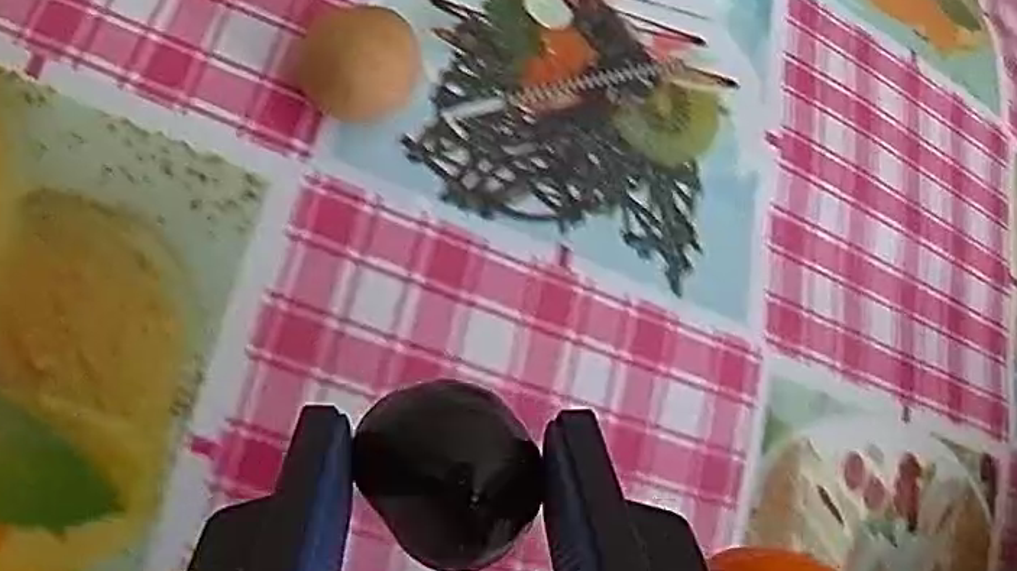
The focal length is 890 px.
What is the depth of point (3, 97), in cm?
16.0
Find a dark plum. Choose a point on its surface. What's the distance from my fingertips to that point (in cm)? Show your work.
Where the fingertips would meet: pixel (435, 428), depth ≈ 13.1 cm
Dark plum: pixel (449, 479), depth ≈ 11.0 cm
Ahead = object depth - fingertip depth = 11.0 - 13.1 = -2.1 cm
Right of the fingertips ≈ 0.2 cm
Down from the fingertips ≈ 0.1 cm
Straight-line distance = √(ahead² + right² + down²) = √((-2.1)² + 0.2² + 0.1²) = 2.1 cm
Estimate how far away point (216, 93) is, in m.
0.18
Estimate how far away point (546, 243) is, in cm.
19.7
